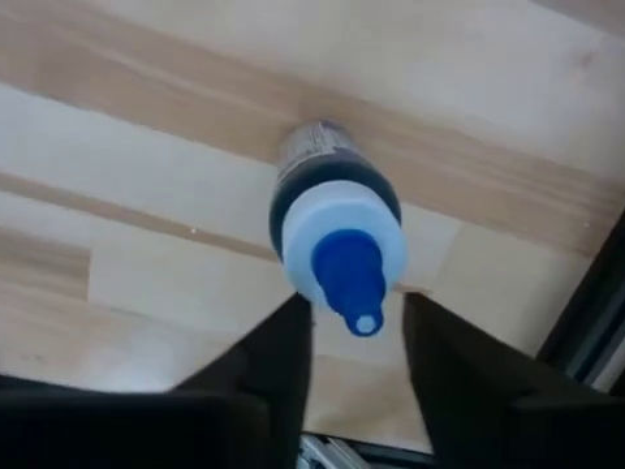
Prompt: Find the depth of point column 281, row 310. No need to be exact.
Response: The depth of point column 281, row 310 is 9cm.

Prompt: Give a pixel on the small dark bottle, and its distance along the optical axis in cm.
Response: column 332, row 196, 10cm

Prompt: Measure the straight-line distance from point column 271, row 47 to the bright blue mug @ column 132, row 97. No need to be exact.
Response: The camera can't see the bright blue mug from here.

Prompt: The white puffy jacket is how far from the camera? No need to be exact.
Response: I don't see the white puffy jacket anywhere in the frame.

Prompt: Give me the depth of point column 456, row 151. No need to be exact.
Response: In camera coordinates, point column 456, row 151 has a depth of 19cm.

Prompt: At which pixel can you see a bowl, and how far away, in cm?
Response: No bowl in view, so I can't say.

